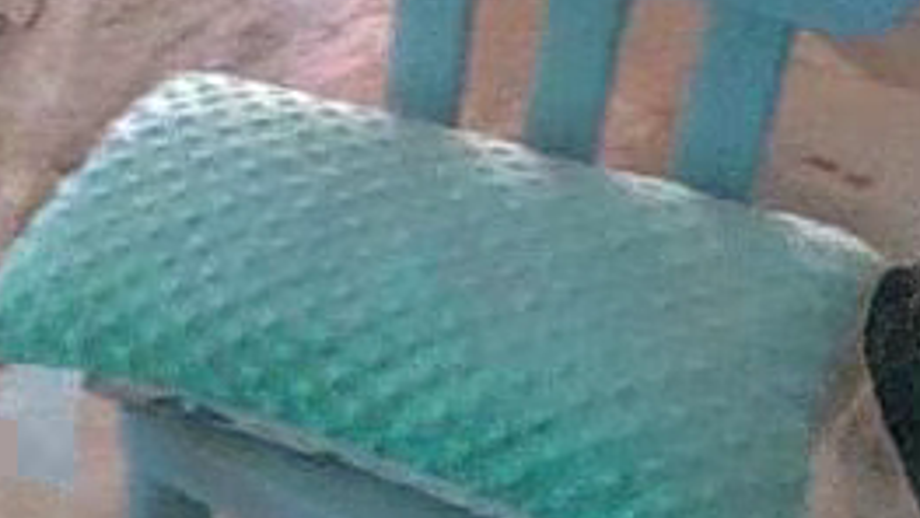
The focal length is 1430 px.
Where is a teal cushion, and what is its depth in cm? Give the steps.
Pixel: (589, 355)
Opposite edges: (78, 176), (810, 437)
Size in the image = √((810 − 78)² + (437 − 176)²) = 777 px
Physical size ≈ 39.7 cm
Depth = focal length × physical size / size in the image = 1430 × 39.7 / 777 = 73.1 cm
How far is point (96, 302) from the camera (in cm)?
72.7
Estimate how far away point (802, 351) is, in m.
0.677
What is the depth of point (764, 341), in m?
0.678
